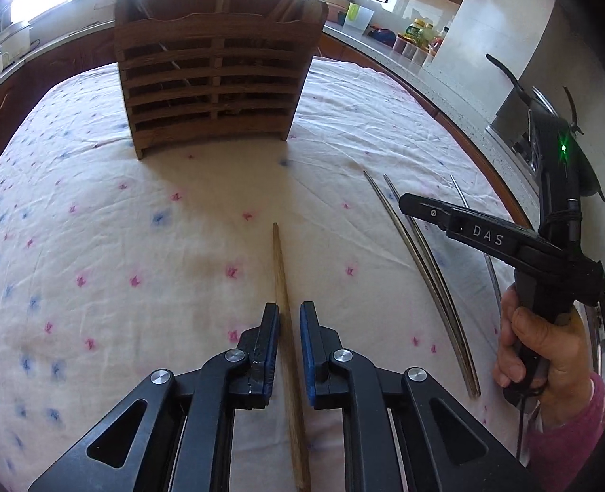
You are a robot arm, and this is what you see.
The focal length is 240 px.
Which one is closer to the lens, the spot at pixel column 283, row 286 or the spot at pixel column 396, row 267, in this image? The spot at pixel column 283, row 286, I think.
what is distance of the wooden chopstick at column 286, row 304 to the camera Around 134 millimeters.
Say the depth of the wooden slatted utensil holder at column 215, row 79. 138 millimeters or so.
What is the true 3D distance from the wooden chopstick at column 286, row 304 to the wooden slatted utensil holder at column 215, row 79? My estimate is 162 millimeters.
What's the depth to the spot at pixel column 290, row 456? Around 90 millimeters.
